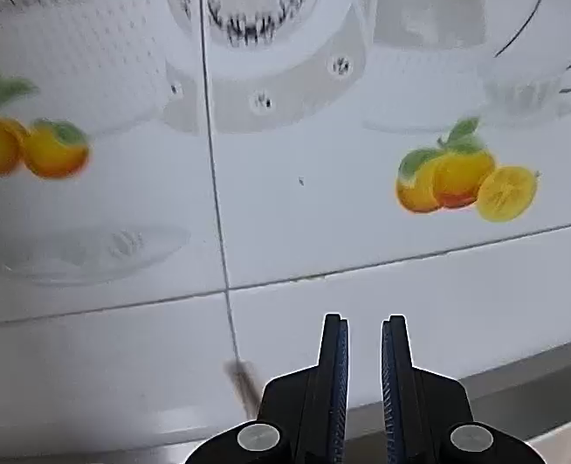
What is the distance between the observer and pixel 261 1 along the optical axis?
23.7 centimetres

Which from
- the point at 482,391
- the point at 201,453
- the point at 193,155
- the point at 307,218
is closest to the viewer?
the point at 201,453

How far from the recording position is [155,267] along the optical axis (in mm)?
282

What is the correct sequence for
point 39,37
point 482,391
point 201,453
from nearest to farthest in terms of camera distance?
point 201,453, point 39,37, point 482,391

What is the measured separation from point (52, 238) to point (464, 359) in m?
0.281

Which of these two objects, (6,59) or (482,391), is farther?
(482,391)

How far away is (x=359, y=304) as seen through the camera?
1.054 ft

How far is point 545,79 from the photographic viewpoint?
28.6 cm

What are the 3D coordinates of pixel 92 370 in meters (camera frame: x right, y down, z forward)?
(-0.116, 0.082, 0.300)

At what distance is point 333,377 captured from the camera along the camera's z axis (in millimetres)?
99

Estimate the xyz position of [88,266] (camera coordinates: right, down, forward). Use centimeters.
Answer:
(-10.5, 1.9, 27.3)

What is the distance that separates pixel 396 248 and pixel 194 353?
13.4 centimetres

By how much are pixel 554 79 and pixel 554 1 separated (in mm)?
48

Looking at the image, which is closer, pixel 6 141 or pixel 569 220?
pixel 6 141

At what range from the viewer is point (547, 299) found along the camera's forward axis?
359 millimetres

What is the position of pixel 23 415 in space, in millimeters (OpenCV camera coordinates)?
(-171, 118, 303)

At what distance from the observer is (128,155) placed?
0.835ft

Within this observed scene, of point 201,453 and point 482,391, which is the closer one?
point 201,453

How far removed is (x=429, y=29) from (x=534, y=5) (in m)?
0.071

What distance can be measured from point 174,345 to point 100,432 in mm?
87

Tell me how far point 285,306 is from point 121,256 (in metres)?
0.097

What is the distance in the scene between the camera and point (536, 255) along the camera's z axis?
0.339 m

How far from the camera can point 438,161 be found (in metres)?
0.293
